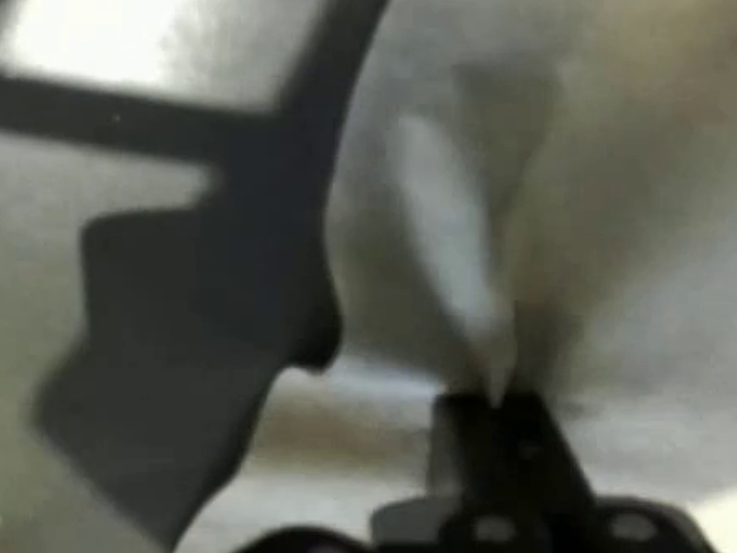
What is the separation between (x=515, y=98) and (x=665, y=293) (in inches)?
1.38

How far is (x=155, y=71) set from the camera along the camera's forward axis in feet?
0.492

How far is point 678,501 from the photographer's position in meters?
0.180

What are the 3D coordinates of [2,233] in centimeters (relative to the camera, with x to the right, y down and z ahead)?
(-4.8, -0.6, 15.6)

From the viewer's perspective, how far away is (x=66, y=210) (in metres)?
0.155

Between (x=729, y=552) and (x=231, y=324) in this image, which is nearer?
(x=231, y=324)

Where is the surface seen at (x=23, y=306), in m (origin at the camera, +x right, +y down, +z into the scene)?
(-0.046, 0.004, 0.160)

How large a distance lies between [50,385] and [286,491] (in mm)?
37

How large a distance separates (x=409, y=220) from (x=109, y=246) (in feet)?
0.129

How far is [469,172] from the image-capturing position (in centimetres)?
15.6

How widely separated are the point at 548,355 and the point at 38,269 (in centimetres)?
7.0

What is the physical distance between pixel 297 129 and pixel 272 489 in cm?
5.2

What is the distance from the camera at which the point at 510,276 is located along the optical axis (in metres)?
0.163

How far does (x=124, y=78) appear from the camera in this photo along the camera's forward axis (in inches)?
5.90

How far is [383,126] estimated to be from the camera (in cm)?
15.4

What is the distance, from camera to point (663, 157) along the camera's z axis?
0.522 feet

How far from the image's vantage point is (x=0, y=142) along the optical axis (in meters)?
0.152

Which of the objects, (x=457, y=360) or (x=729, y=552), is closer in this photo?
(x=457, y=360)

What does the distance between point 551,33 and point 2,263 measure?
0.076 m

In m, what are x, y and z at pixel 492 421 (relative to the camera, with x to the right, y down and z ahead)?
(0.016, 0.019, 0.158)
